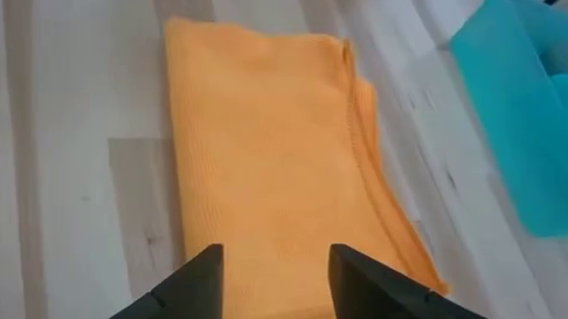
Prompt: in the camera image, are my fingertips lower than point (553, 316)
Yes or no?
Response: No.

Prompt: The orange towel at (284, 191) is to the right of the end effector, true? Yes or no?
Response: Yes

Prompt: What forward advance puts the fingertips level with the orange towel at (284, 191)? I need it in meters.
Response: 0.12 m or so.

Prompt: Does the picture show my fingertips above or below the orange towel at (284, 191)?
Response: In the picture, the fingertips are below the orange towel at (284, 191).

